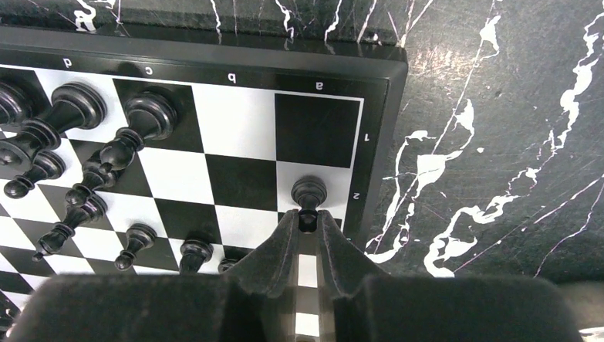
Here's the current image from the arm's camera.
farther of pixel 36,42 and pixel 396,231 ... pixel 396,231
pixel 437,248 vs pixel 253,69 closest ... pixel 253,69
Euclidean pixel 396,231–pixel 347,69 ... 0.105 meters
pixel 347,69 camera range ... 0.115 meters
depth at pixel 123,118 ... 0.140 meters
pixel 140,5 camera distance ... 0.127 meters
